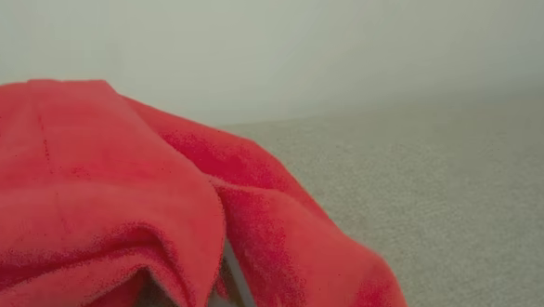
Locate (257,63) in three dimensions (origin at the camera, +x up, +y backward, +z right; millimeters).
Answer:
(81, -438, -15)

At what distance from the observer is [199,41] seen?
1.324 ft

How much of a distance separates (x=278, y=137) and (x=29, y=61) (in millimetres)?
235

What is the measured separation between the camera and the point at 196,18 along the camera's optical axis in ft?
1.284

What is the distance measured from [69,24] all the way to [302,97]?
0.755ft

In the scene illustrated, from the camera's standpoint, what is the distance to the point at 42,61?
36.1 centimetres

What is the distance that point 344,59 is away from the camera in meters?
0.470

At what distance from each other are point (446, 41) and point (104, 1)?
0.331m

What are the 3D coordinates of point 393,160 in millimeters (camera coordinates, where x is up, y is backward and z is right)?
(-4, -247, 62)

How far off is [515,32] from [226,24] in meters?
0.309

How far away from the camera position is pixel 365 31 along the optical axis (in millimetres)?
460

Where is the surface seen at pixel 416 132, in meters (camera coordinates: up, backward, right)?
(0.011, -0.281, 0.082)

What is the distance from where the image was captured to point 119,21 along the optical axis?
0.369 m

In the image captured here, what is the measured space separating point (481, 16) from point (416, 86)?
8.4 centimetres

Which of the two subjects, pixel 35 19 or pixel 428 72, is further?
pixel 428 72

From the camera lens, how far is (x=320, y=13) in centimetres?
43.1

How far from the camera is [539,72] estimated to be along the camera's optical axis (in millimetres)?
568

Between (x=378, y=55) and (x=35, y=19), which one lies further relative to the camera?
(x=378, y=55)

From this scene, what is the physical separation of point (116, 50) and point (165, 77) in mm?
49

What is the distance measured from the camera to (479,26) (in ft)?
1.640
